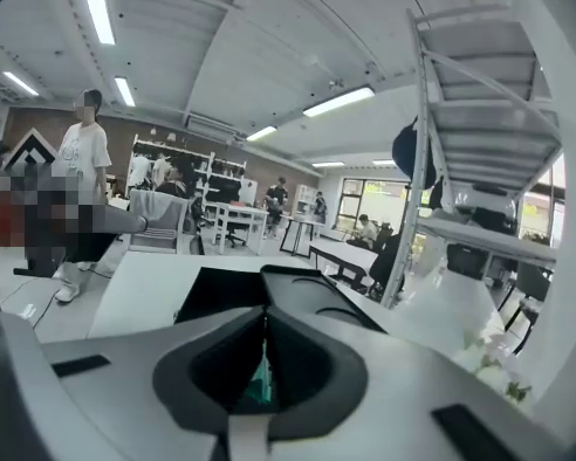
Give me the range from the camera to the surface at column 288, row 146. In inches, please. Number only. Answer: 201.5
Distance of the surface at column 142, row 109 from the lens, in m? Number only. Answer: 3.080
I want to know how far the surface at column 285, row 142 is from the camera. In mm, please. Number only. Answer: 4909
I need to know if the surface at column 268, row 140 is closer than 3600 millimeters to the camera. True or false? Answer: False.
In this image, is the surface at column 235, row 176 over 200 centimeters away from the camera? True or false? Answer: True.
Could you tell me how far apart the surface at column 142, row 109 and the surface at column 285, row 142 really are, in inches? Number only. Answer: 163.1
